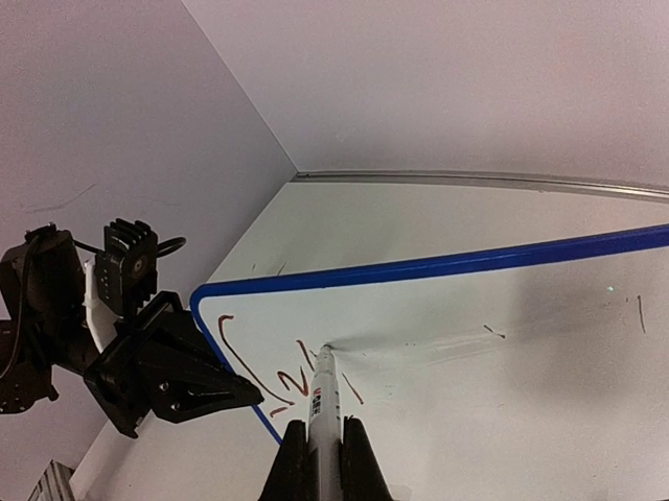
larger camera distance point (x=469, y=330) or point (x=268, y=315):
point (x=268, y=315)
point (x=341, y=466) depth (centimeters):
7.5
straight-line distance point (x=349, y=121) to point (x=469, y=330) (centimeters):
49.2
